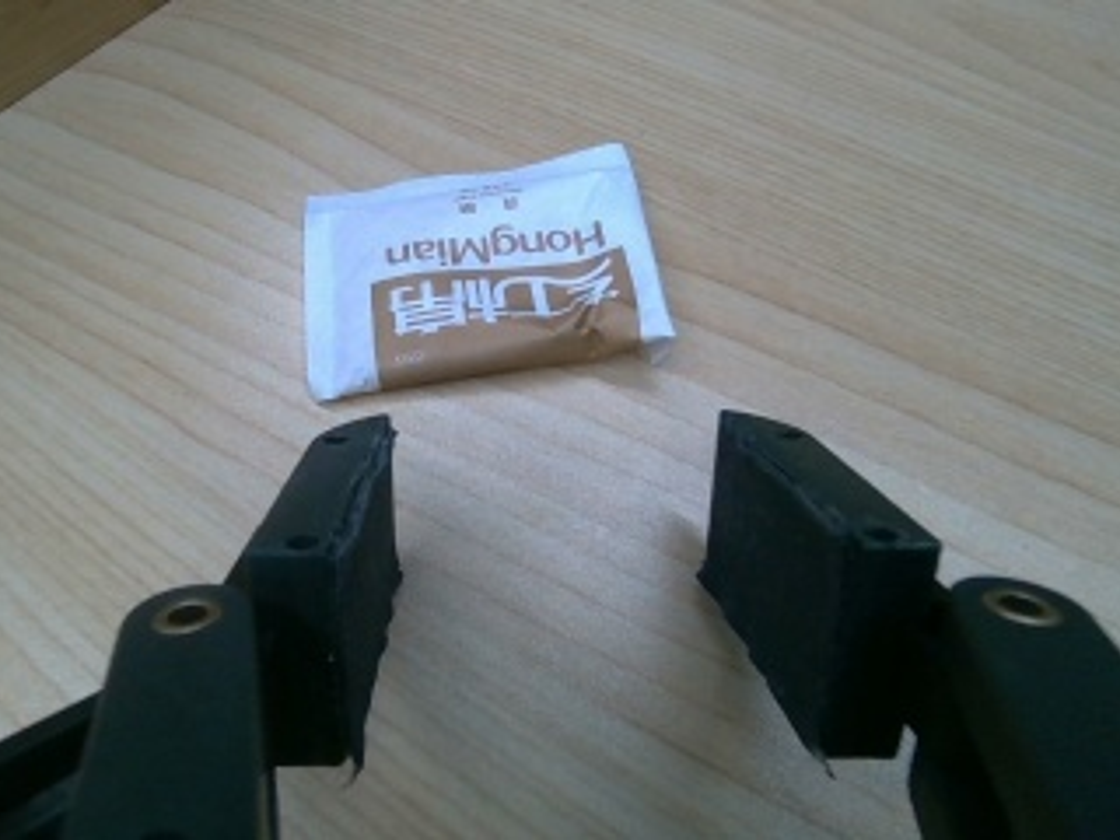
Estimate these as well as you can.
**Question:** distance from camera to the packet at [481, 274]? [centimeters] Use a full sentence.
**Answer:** In camera coordinates, the packet at [481, 274] has a depth of 12.9 cm.

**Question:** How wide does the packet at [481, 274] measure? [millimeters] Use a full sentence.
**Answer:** The packet at [481, 274] is approximately 59 mm in width.

